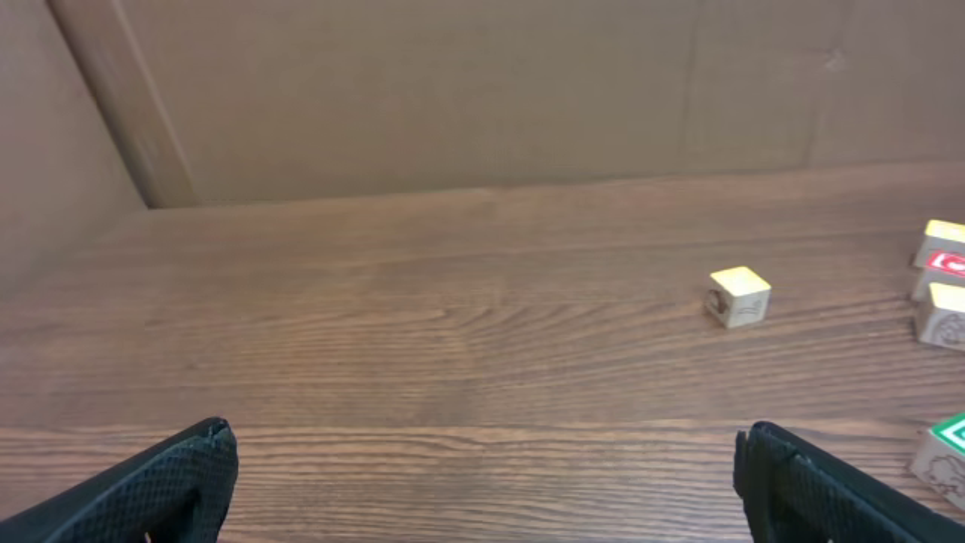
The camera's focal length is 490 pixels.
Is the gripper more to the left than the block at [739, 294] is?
Yes
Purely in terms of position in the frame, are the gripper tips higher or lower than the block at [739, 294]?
Lower
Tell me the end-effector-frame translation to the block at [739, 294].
178 millimeters right, 91 millimeters down and 229 millimeters forward
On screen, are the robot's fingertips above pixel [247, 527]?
Yes
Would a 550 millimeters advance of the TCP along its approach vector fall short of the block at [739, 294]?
No
